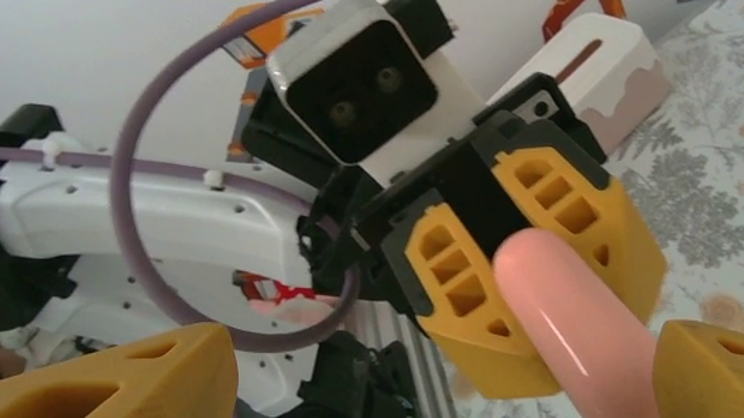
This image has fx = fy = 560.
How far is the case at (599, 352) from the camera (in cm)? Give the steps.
Physical size: about 2.1 cm
Edges: (559, 381), (641, 324)
Size in pixels = sqrt((641 - 559)^2 + (381 - 324)^2) = 100 px
Depth = focal length * physical size / size in pixels = 560 * 2.1 / 100 = 11.8 cm
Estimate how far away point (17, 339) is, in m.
0.351
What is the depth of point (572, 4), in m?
0.724
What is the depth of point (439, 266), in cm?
17.0
